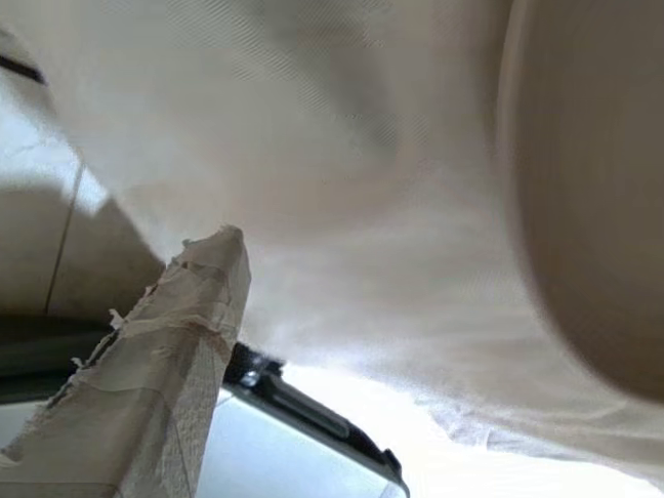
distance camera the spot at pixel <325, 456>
0.508m

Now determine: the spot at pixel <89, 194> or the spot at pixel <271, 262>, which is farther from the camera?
the spot at pixel <89, 194>

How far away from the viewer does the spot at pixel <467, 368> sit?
0.278m

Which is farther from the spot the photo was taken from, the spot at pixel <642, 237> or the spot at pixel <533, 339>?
the spot at pixel <533, 339>

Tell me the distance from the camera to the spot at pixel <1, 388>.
0.429m

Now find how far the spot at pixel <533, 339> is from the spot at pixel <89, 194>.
0.481m

